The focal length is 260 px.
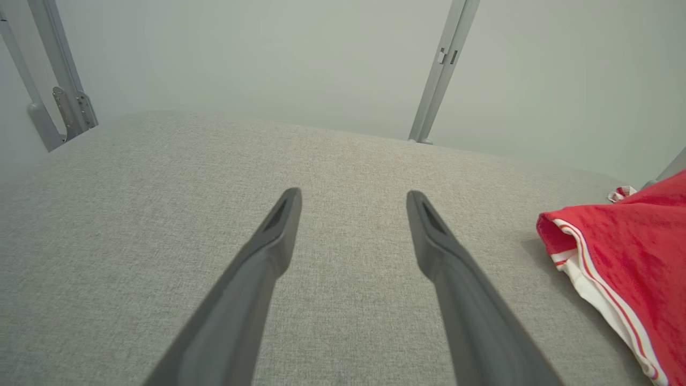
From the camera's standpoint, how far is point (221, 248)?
22.3cm

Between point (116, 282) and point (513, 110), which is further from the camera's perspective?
point (513, 110)

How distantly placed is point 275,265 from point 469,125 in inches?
32.81

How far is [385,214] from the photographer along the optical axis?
0.938ft

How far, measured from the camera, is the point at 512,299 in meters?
0.227

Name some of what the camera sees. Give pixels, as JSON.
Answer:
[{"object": "garment", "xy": [632, 268]}]

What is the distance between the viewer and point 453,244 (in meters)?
0.076

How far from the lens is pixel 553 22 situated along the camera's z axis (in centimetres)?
62.0

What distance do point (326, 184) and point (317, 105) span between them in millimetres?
471

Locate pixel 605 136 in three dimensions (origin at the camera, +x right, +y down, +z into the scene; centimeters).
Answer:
(85.0, -15.1, 80.3)

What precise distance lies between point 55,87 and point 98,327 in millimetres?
864

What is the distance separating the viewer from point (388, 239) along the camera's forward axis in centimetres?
25.6

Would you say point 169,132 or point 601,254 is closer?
point 601,254

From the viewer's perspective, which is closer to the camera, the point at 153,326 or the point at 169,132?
the point at 153,326

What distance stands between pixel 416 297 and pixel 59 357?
0.807 feet

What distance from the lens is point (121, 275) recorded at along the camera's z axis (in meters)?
0.193

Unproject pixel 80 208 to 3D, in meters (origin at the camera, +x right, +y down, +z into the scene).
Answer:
(-0.243, 0.023, 0.234)

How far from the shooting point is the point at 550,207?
0.354 m
